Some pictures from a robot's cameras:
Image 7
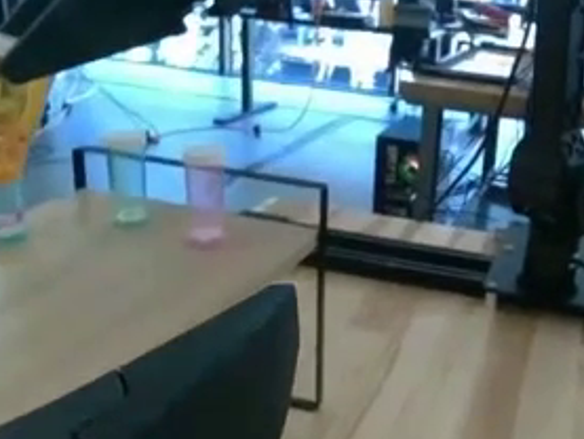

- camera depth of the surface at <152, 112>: 177.9 inches
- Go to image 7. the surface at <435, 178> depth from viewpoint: 85.2 inches
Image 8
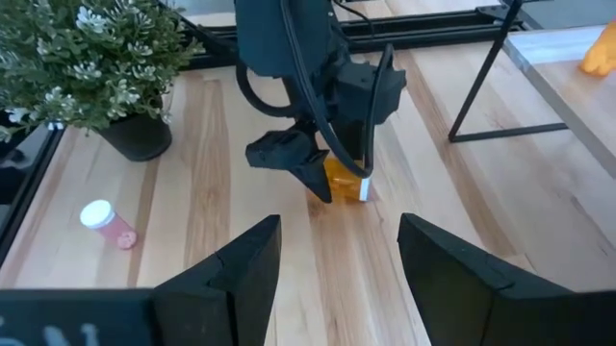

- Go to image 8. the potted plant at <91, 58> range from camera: 10.6 inches
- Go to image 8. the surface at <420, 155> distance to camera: 15.6 inches
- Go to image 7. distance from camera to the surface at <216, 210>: 18.6 inches
